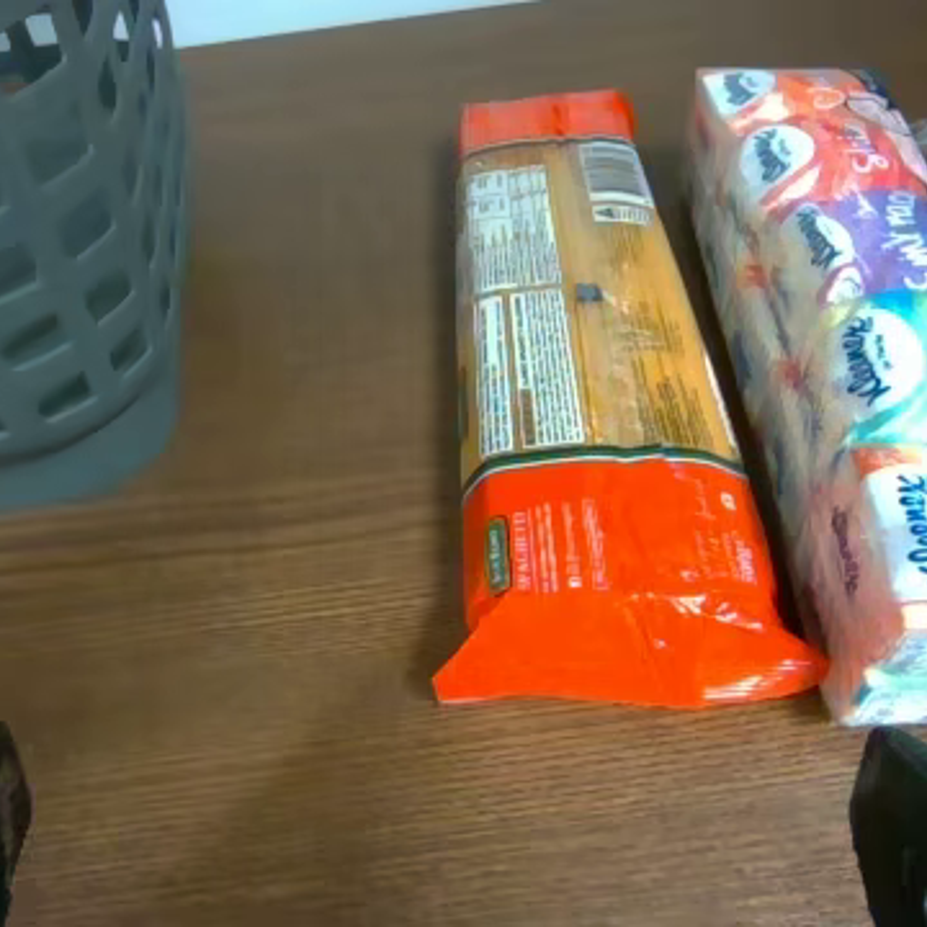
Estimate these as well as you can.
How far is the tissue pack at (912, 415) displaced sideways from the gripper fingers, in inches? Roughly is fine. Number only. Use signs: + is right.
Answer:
5
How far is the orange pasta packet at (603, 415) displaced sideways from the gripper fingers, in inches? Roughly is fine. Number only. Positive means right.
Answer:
2
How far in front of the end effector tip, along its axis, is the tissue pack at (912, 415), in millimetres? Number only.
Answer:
122
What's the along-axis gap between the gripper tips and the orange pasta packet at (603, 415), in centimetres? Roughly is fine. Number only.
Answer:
17
